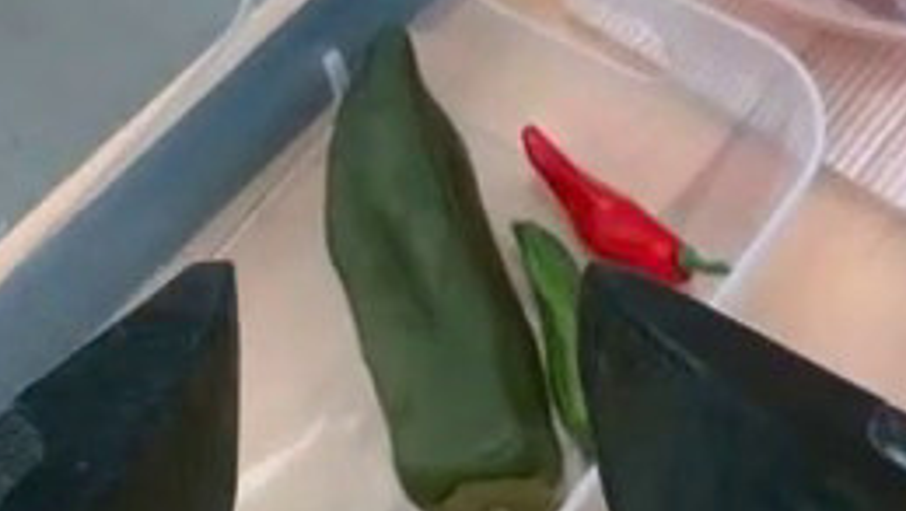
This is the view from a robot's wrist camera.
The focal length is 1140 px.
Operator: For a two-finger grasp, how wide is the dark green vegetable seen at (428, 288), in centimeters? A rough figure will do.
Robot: 4 centimeters
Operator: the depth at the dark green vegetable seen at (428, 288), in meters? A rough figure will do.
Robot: 0.26 meters
